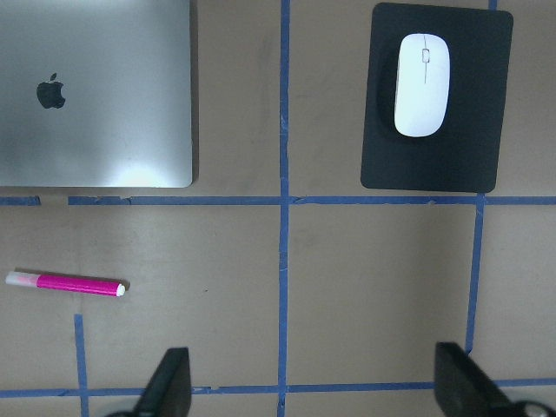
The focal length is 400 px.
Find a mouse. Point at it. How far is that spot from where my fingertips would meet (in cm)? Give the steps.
Where the fingertips would meet: pixel (309, 354), depth ≈ 16.0 cm
Mouse: pixel (423, 60), depth ≈ 44.2 cm
Forward = object depth − fingertip depth = 44.2 − 16.0 = 28.2 cm
Right of the fingertips ≈ 14.6 cm
Down from the fingertips ≈ -22.0 cm
Total distance = √(forward² + right² + down²) = √(28.2² + 14.6² + (-22.0)²) = 38.6 cm
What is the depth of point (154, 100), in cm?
45.1
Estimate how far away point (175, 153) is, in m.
0.46
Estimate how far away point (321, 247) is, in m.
0.49
